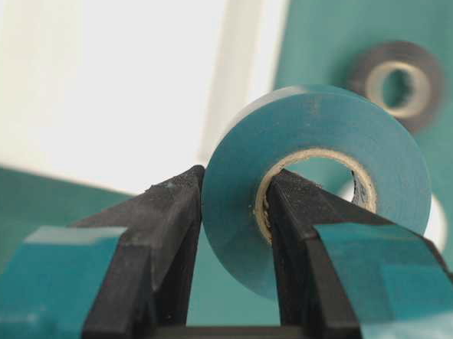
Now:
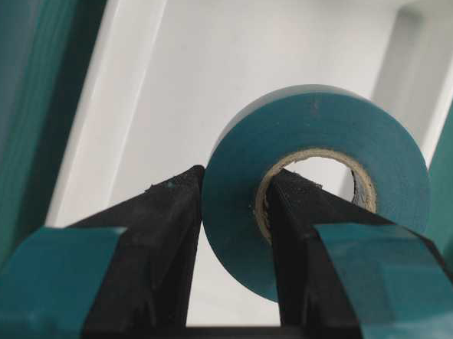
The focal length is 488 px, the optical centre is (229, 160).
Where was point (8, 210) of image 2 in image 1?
out of view
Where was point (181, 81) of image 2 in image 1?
out of view
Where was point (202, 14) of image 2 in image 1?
out of view
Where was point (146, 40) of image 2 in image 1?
out of view
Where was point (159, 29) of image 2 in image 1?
out of view
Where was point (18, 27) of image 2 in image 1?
out of view
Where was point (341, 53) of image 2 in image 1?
out of view
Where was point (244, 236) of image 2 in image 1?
moved
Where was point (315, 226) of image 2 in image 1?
on the gripper
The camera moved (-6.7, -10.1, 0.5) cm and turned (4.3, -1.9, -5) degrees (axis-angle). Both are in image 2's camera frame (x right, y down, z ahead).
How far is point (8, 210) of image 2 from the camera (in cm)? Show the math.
Same point in image 1: out of view, so can't triangulate
Depth by eye: about 36.2 cm
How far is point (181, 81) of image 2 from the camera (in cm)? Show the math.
Same point in image 1: out of view, so can't triangulate
Depth by eye: about 35.0 cm
